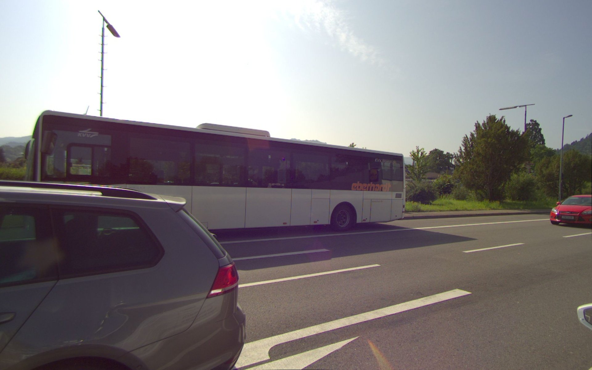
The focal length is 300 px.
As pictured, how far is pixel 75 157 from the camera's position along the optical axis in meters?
6.83

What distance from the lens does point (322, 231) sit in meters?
10.2

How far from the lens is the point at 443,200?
947 inches

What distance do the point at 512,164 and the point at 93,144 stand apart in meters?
32.2

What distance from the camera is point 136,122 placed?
24.4 ft

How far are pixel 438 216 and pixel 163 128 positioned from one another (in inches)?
582

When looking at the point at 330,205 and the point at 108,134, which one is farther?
the point at 330,205

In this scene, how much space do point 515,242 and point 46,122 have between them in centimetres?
1246

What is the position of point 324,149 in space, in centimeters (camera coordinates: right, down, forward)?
(92, -124, 1048)

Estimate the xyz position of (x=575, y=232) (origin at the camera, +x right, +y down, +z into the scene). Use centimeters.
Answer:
(1052, 163, 1152)

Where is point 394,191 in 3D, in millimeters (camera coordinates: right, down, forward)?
(3907, 185, 12278)

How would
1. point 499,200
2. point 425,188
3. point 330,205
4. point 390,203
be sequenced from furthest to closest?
point 499,200
point 425,188
point 390,203
point 330,205

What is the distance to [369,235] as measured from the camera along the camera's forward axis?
9.68 m

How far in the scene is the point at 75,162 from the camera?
681 centimetres

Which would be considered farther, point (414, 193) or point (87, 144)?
point (414, 193)

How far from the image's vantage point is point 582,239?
382 inches

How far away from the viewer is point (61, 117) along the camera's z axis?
665cm

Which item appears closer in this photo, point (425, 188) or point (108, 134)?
point (108, 134)

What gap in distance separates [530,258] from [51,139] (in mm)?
10883

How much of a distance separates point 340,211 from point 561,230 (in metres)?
8.78

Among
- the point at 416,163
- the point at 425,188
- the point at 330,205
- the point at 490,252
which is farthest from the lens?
the point at 416,163

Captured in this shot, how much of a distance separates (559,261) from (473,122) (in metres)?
25.5

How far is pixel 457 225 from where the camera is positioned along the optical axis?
1280 centimetres
